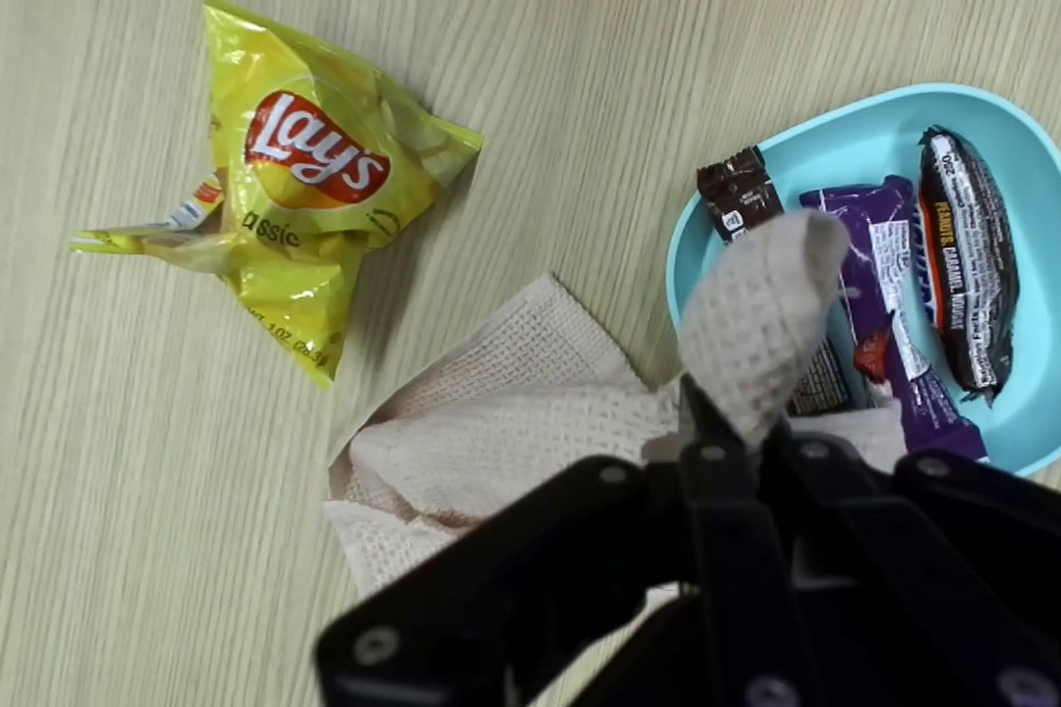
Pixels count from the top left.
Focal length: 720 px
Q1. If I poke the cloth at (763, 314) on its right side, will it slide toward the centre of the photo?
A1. yes

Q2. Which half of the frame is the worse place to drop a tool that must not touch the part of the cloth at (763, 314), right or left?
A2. right

